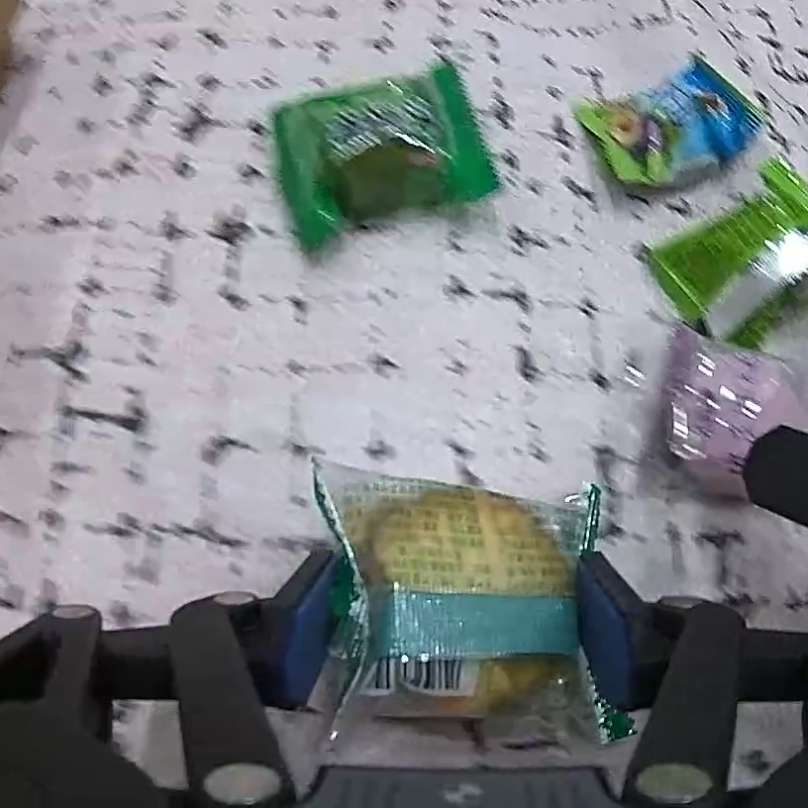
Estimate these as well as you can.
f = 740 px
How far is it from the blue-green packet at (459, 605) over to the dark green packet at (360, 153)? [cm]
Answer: ~11.8 cm
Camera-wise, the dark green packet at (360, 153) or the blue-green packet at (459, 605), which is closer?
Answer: Pretty sure it's the blue-green packet.
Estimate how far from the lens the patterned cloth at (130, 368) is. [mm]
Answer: Depth: 178 mm.
